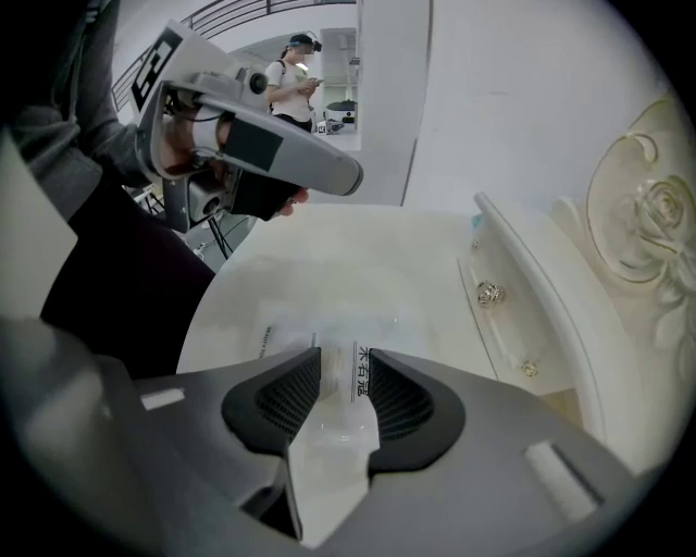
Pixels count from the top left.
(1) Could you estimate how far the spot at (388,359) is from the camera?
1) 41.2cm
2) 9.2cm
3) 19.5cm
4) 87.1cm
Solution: 2
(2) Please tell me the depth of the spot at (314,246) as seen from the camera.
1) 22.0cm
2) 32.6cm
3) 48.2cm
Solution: 1
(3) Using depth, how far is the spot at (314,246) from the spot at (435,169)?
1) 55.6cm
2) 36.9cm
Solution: 1
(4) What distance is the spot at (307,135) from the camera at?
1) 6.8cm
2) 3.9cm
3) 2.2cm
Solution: 1
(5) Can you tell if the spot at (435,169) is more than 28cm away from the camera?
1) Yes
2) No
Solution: 1
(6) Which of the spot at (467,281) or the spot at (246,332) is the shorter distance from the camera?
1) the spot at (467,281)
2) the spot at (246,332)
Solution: 2
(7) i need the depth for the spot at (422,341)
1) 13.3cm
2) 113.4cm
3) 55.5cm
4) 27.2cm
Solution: 1
